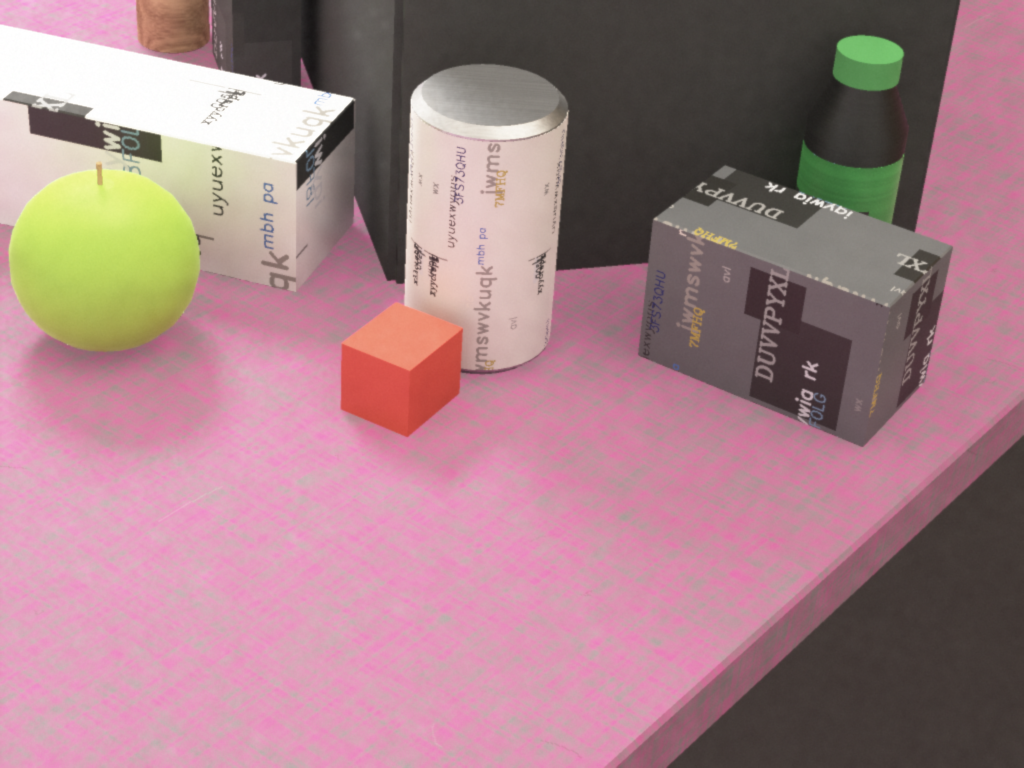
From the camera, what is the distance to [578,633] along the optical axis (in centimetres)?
75.4

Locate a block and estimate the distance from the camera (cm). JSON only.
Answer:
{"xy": [401, 369], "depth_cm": 83.3}

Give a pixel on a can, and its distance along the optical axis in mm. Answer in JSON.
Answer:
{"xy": [486, 209], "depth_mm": 840}

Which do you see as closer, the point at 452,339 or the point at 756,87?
the point at 452,339

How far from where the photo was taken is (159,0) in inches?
44.17

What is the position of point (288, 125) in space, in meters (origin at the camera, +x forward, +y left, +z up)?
(0.928, 0.103, 0.119)

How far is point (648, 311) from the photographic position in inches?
35.27

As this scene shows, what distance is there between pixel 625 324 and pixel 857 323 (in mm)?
133

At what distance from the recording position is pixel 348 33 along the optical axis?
38.97 inches

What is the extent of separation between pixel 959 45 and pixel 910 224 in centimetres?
24.9

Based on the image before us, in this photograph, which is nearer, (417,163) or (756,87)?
(417,163)

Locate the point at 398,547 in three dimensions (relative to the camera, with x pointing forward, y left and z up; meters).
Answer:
(0.789, 0.044, -0.064)

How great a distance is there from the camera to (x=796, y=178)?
0.974 metres

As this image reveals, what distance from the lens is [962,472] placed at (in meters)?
0.877

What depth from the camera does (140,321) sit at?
859 millimetres

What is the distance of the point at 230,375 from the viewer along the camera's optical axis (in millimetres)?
880

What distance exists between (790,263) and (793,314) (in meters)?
0.022

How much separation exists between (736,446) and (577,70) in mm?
187

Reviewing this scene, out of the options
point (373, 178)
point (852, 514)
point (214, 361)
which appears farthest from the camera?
point (373, 178)
